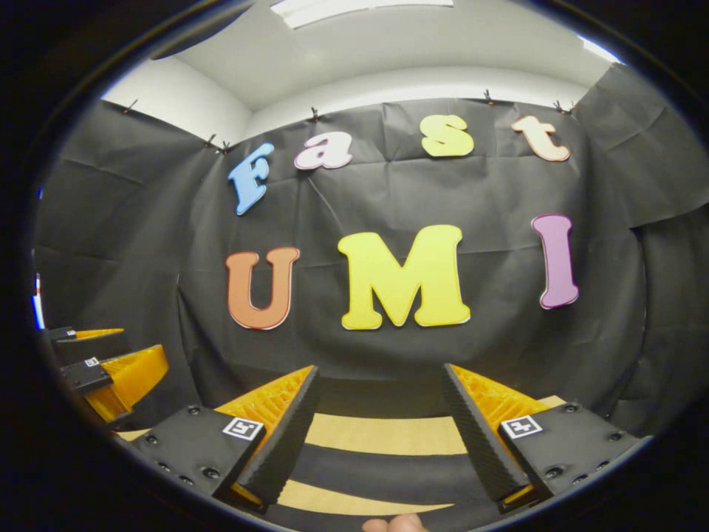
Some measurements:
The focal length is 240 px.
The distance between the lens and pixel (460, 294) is 58.4 cm.
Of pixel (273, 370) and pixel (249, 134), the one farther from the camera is pixel (249, 134).
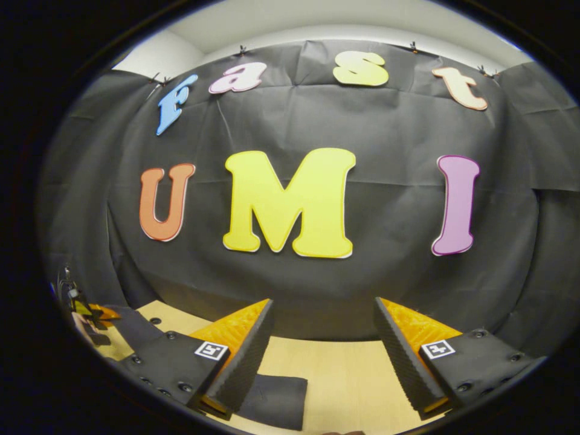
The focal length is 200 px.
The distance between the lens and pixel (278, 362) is 41.5 cm.
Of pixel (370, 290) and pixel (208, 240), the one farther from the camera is pixel (208, 240).
